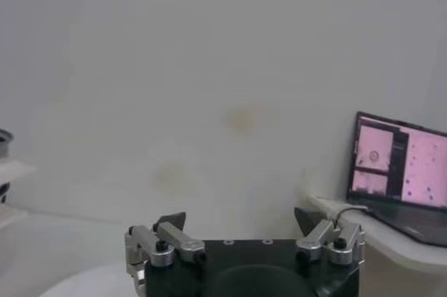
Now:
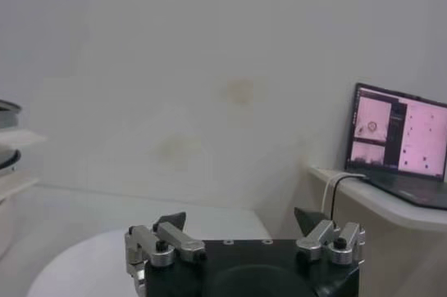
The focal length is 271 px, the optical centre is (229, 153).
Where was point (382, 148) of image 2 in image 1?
[384, 178]
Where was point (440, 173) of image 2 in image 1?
[445, 204]
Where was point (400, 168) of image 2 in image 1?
[404, 198]
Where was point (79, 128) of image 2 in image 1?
[76, 154]
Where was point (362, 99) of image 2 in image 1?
[363, 128]
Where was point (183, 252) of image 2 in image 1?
on the gripper
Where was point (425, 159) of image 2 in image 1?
[429, 189]
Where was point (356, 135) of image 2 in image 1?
[357, 164]
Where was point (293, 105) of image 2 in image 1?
[293, 134]
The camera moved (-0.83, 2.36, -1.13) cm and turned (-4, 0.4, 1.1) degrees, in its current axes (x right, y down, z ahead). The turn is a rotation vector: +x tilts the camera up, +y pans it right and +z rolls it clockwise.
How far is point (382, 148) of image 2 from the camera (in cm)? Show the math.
Match in image 1: (384, 178)
Lens distortion: small
With the camera's turn undone = (384, 178) rotated by (4, -0.4, -1.1) degrees = (381, 156)
Disparity in y = 156 − 148 = 8 px, too small to triangulate
Estimated depth ≈ 77.8 cm
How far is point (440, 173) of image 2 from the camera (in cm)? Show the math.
Match in image 1: (445, 204)
Lens distortion: small
With the camera's turn undone = (445, 204) rotated by (4, -0.4, -1.1) degrees = (441, 180)
Disparity in y = 180 − 173 = 7 px, too small to triangulate
Estimated depth ≈ 82.6 cm
